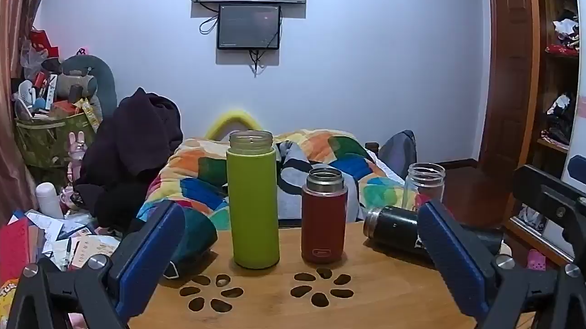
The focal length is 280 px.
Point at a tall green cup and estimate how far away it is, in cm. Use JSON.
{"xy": [252, 156], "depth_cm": 31.4}
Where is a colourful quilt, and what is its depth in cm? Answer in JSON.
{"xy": [191, 178], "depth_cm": 80.9}
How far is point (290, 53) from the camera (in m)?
1.842
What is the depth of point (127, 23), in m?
1.561
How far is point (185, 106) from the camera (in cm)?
177.7
